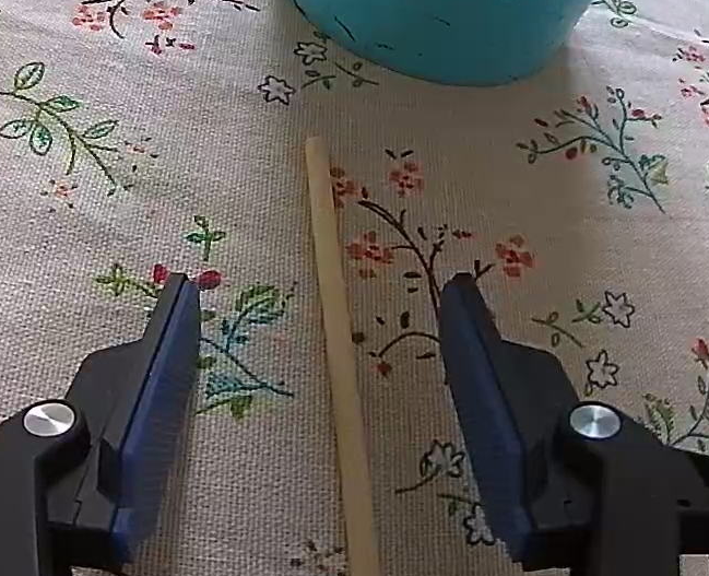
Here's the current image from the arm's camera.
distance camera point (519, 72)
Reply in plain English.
The distance between the lens and point (519, 72) is 18.5 cm.
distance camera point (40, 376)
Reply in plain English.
The distance between the lens and point (40, 376) is 11.8 cm.
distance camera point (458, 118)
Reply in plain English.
The distance between the lens and point (458, 118) is 17.7 cm.
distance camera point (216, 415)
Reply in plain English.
The distance between the lens and point (216, 415) is 12.5 cm.
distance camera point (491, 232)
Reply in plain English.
The distance between the lens and point (491, 232) is 16.1 cm.
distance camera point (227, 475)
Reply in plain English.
The distance between the lens and point (227, 475) is 12.0 cm.
